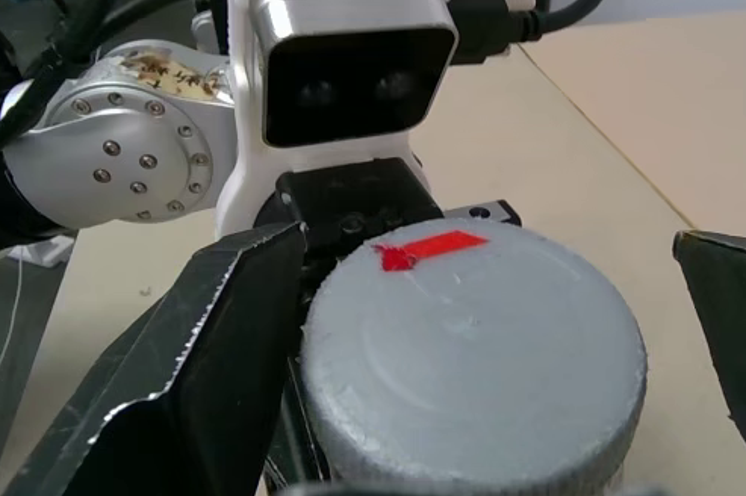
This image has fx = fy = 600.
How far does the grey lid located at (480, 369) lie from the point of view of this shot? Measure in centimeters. 7.7 cm
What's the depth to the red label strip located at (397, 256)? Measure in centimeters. 9.4 cm
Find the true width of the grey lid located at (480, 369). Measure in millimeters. 47 mm
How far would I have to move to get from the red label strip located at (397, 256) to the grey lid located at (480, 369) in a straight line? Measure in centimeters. 2.4 cm
